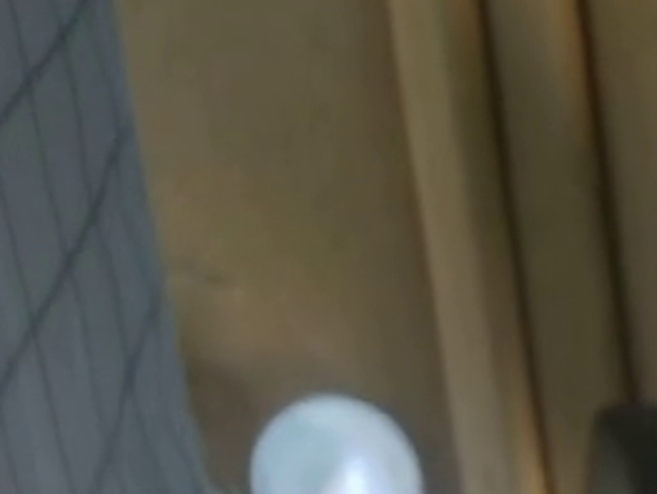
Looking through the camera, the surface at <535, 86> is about 127 millimeters away.
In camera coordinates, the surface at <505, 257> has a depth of 132 millimeters.
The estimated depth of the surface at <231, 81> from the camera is 137 millimeters.
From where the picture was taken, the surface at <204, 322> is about 144 millimeters away.
